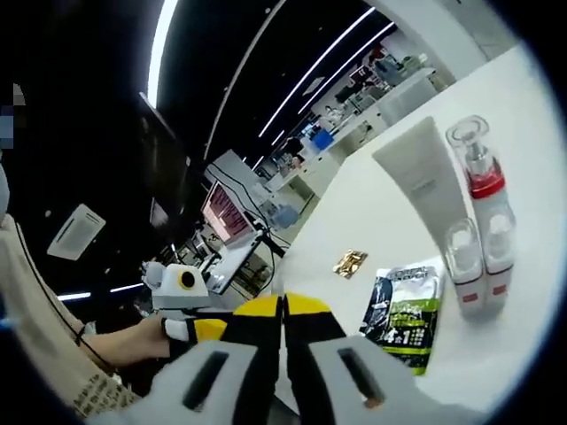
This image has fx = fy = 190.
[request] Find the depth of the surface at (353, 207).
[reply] About 0.535 metres
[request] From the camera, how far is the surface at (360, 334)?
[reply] About 0.200 metres
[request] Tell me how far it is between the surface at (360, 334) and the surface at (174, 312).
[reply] About 0.247 metres
